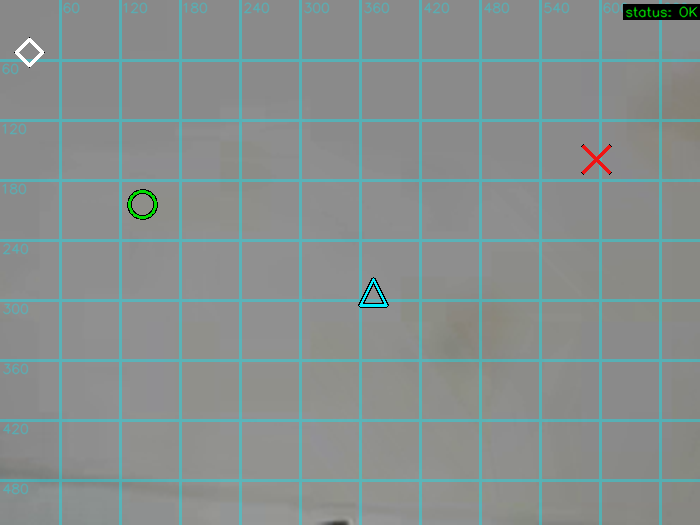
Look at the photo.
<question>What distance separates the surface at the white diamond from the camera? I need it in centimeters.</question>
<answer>Estimated at 71.4 cm.</answer>
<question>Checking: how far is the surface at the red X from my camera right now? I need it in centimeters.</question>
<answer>64.9 cm from the camera.</answer>
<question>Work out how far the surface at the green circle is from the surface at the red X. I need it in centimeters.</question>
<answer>They're about 32.6 cm apart.</answer>
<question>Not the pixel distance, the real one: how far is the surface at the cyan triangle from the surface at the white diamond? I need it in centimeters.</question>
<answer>29.9 cm or so.</answer>
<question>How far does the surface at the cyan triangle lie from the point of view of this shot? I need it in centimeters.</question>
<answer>It's 67.8 cm away.</answer>
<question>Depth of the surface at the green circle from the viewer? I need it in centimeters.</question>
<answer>69.9 cm, roughly.</answer>
